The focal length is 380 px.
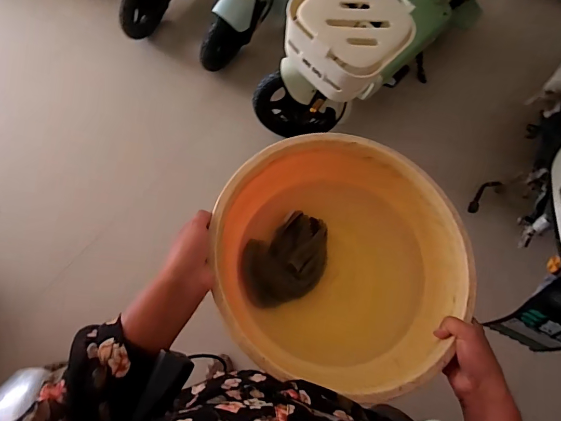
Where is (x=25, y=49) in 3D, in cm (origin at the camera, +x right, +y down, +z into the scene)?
(-137.5, -86.6, 206.3)

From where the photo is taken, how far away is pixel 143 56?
2.102 metres

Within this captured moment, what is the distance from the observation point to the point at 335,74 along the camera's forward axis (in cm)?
108.9

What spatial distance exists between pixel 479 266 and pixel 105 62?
2140mm

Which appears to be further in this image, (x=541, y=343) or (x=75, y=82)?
(x=75, y=82)

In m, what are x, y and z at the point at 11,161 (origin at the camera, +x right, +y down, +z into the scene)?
(-1.307, -0.238, 1.858)

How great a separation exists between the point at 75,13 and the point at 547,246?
8.393 feet

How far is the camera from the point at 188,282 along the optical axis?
0.424 metres

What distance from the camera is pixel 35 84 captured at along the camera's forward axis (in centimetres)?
200.7

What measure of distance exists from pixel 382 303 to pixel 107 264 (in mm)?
1574

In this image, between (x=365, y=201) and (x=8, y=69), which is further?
(x=8, y=69)

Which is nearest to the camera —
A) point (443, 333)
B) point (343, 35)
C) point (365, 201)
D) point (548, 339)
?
point (443, 333)

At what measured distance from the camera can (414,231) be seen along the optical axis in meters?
0.636

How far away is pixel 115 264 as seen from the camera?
1.835 m

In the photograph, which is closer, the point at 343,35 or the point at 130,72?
the point at 343,35

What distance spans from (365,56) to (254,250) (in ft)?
2.429

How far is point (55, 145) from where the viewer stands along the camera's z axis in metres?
1.925

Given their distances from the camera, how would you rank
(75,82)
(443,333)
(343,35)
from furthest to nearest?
(75,82) → (343,35) → (443,333)

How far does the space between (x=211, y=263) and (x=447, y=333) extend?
31.6 cm

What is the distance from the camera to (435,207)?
595 millimetres

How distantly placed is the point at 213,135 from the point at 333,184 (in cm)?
139.2

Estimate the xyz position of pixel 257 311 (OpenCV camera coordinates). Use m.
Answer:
(-0.035, 0.152, 0.577)

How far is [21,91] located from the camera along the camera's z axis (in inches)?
77.70
